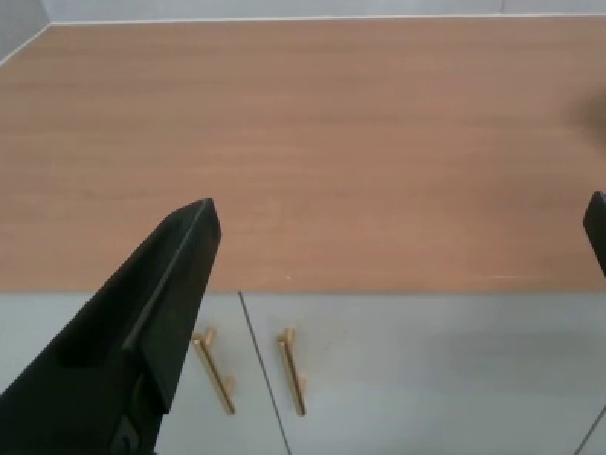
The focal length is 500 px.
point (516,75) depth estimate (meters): 0.659
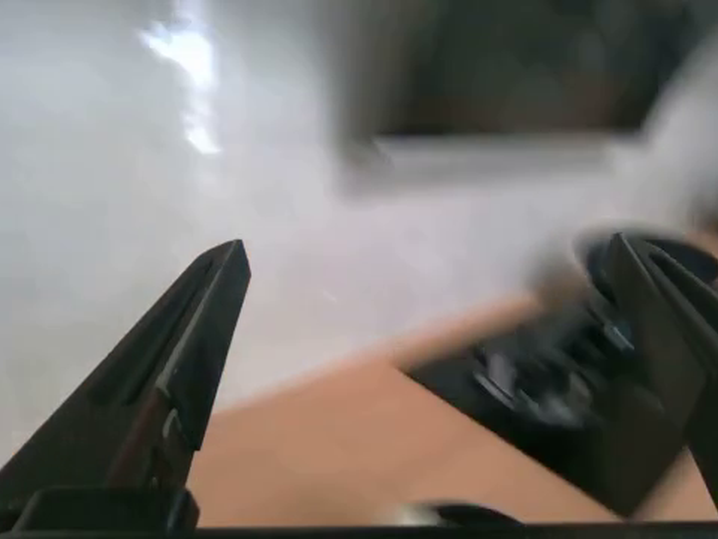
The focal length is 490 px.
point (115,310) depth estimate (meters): 0.632
